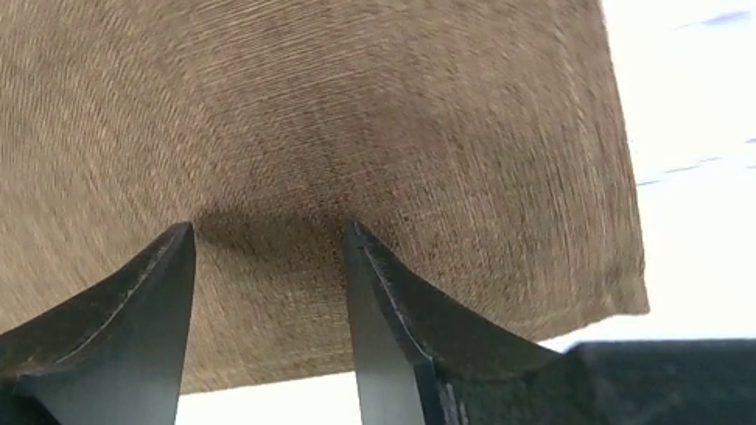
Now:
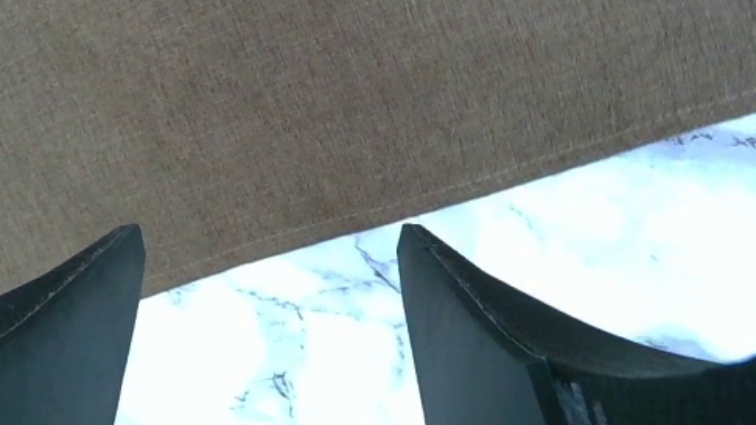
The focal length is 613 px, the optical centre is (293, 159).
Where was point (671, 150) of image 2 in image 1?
out of view
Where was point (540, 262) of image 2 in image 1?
hidden
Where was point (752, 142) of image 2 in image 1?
out of view
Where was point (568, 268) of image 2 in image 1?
hidden
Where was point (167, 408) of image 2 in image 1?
out of view
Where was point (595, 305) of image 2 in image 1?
hidden
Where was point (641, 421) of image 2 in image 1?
on the gripper
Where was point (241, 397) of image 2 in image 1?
out of view
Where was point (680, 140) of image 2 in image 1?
out of view
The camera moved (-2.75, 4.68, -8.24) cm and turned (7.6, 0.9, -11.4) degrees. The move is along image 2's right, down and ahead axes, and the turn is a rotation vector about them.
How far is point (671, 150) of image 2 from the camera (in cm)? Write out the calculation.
Match in image 1: out of view, so can't triangulate
Depth by eye ≈ 20.8 cm
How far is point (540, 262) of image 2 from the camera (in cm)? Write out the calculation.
Match in image 1: hidden, so can't triangulate
Depth by eye ≈ 22.7 cm
